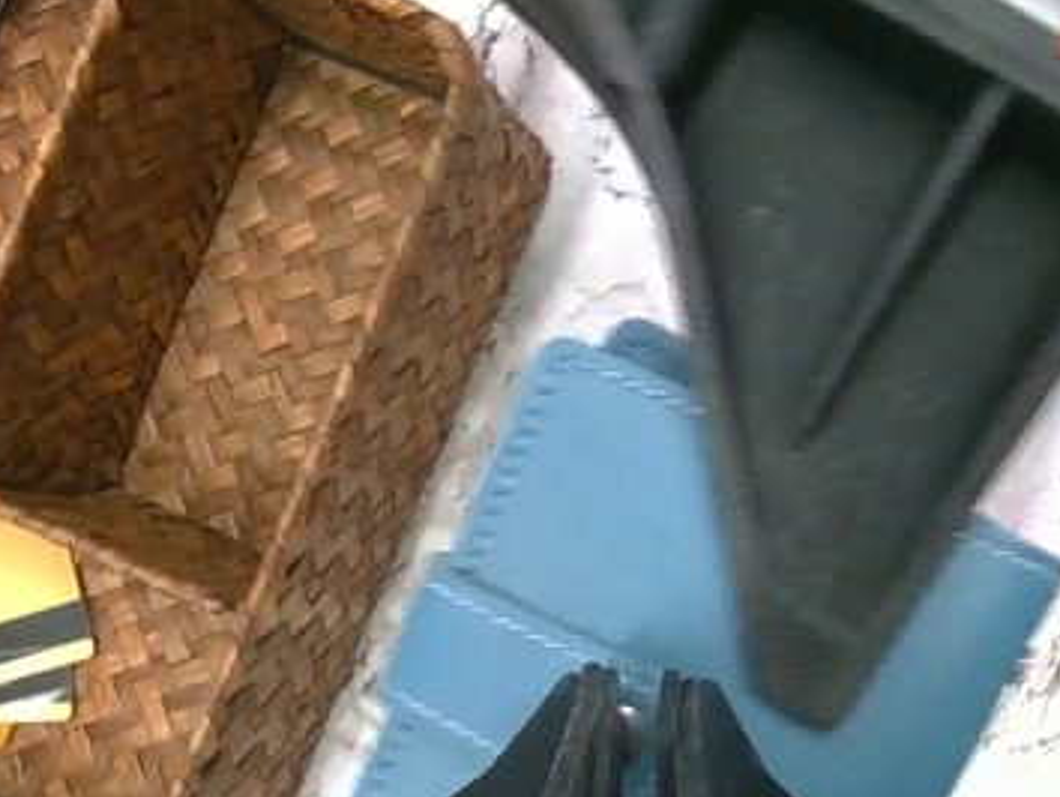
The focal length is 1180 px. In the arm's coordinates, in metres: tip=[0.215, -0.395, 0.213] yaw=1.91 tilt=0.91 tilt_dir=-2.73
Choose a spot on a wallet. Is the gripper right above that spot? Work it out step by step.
Wallet: pixel (585, 561)
Where the gripper would land: (652, 698)
Gap right in the image ≈ -0.009 m
Gap up in the image ≈ 0.018 m
Image right, in the arm's axes = (cos(yaw), sin(yaw)) = (cos(1.91), sin(1.91)) = (-0.333, 0.943)
Image up, in the arm's axes = (-sin(yaw), cos(yaw)) = (-0.943, -0.333)
Move = gap right * image right + gap up * image up = -0.009 * (-0.333, 0.943) + 0.018 * (-0.943, -0.333) = (-0.014, -0.014) m
Target = tip + move = (0.215, -0.395) + (-0.014, -0.014) = (0.201, -0.409) m
Distance to move = sqrt((-0.014)^2 + (-0.014)^2) = 0.01980 m
Lined up (within 0.02 m)? 0.01980 < 0.02, so yes
